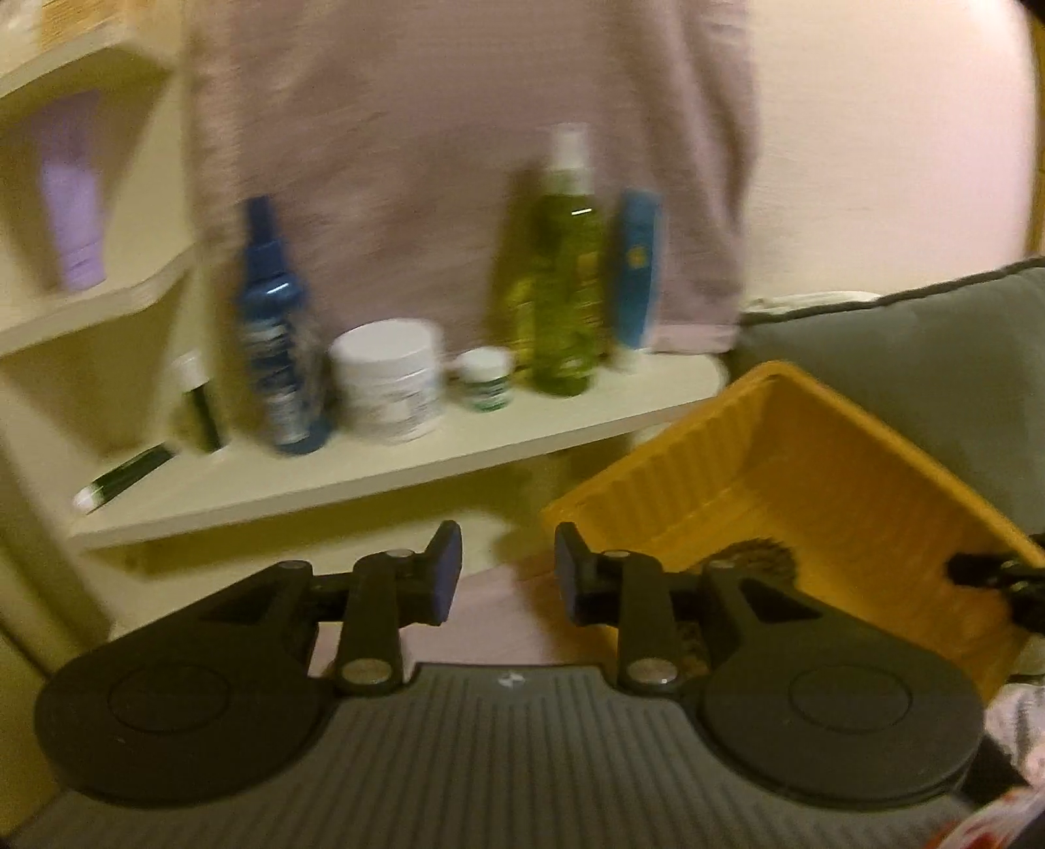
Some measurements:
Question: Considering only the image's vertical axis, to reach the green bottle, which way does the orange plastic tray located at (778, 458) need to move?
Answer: Up

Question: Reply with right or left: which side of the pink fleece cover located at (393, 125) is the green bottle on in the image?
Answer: Right

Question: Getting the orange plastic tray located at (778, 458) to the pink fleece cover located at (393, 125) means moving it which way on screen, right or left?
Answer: Left

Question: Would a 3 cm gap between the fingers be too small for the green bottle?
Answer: Yes

